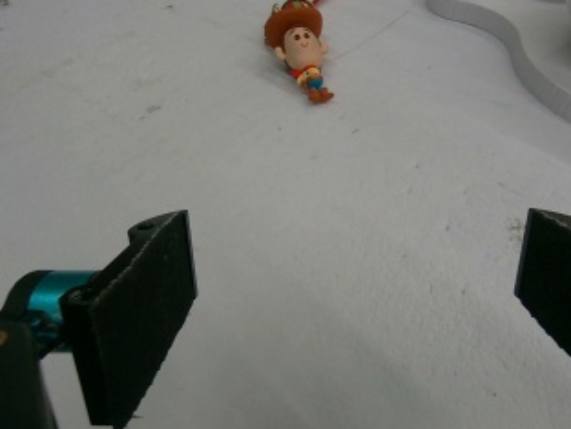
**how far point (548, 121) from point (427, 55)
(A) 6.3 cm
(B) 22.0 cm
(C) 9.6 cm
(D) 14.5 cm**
(C) 9.6 cm

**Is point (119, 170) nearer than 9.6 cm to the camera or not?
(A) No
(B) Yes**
(A) No

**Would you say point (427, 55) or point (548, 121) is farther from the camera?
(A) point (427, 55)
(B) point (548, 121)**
(A) point (427, 55)

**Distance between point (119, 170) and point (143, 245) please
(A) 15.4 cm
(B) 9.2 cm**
(A) 15.4 cm

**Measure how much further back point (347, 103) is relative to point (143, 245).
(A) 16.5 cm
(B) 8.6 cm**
(A) 16.5 cm

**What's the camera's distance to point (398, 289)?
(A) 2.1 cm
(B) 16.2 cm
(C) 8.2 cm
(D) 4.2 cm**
(B) 16.2 cm

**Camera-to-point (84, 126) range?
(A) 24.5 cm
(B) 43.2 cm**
(A) 24.5 cm

